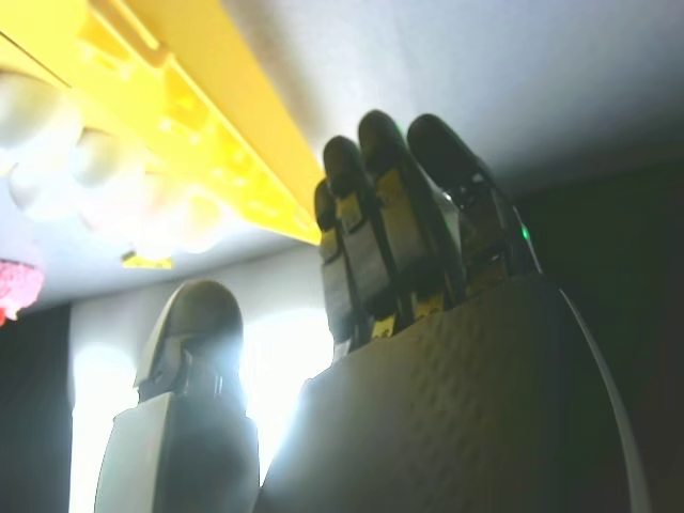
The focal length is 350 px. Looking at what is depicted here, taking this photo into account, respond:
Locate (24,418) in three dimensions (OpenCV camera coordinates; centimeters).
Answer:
(-47.4, 21.4, 47.2)

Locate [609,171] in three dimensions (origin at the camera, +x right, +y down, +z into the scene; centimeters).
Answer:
(26.6, -10.2, 37.0)

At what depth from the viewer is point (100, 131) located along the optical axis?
0.555 feet

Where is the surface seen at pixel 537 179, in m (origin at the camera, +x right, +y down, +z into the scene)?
(0.183, -0.091, 0.363)

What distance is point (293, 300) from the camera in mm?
422

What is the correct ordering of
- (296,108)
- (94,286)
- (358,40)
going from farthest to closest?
1. (94,286)
2. (296,108)
3. (358,40)

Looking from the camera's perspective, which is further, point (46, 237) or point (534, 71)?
point (46, 237)

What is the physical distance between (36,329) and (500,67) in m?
0.66

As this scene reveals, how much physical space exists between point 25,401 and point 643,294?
0.79 m

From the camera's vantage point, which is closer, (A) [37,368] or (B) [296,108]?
(B) [296,108]

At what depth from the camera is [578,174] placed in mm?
369

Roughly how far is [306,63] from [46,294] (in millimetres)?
468

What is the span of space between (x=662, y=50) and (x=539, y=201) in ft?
0.59

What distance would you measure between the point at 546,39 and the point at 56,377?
0.67 metres

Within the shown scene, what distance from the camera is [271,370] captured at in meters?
0.43

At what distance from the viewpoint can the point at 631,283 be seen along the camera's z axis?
1.166ft

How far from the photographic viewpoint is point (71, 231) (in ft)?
1.01

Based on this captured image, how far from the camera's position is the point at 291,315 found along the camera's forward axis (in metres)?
0.42

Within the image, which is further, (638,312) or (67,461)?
(67,461)

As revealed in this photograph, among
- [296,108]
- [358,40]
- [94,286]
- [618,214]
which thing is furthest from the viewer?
[94,286]

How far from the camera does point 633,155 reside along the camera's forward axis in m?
0.35

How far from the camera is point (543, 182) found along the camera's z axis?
372 millimetres

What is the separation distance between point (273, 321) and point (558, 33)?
1.251 feet
